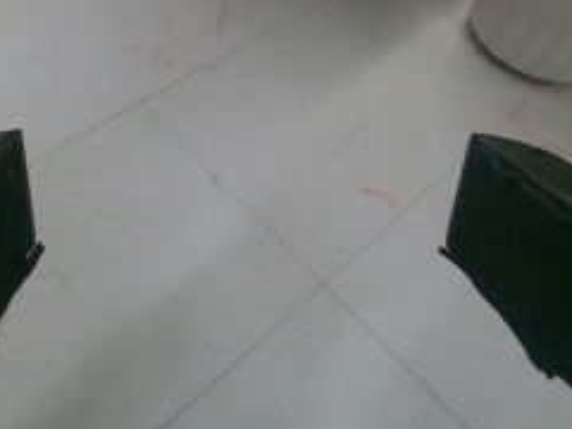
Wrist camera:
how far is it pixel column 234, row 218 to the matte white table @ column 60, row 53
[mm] 96 mm
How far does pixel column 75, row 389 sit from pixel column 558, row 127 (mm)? 205 mm
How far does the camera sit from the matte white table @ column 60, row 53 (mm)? 188 mm
